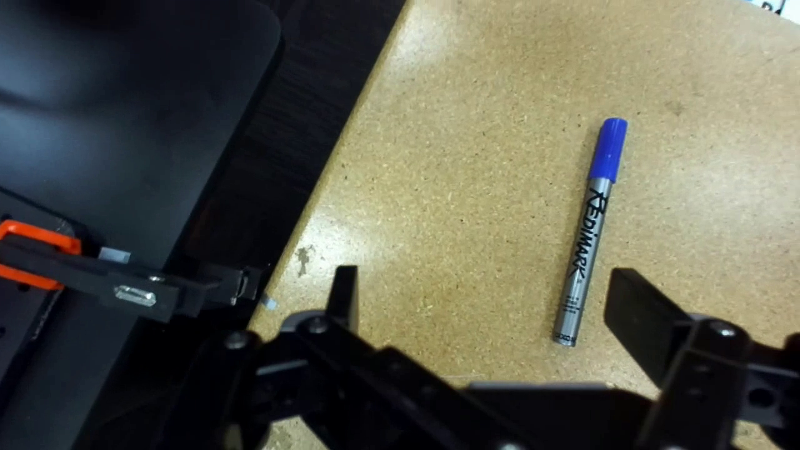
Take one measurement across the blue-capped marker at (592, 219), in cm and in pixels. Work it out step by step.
Actual span ~ 16.6 cm
Endpoints: (564, 345), (616, 118)
Span in pixels = sqrt((616 - 564)**2 + (345 - 118)**2) = 233 px
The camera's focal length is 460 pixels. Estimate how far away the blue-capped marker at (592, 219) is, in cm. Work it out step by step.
Distance from the camera = focal length * actual span / span in pixels = 460 * 16.6 / 233 = 32.8 cm
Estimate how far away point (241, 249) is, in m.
1.02
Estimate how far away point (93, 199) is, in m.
0.25
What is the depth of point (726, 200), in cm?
34.3
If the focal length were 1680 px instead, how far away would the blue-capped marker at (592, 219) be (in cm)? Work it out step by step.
Distance from the camera = focal length * actual span / span in pixels = 1680 * 16.6 / 233 = 119.7 cm
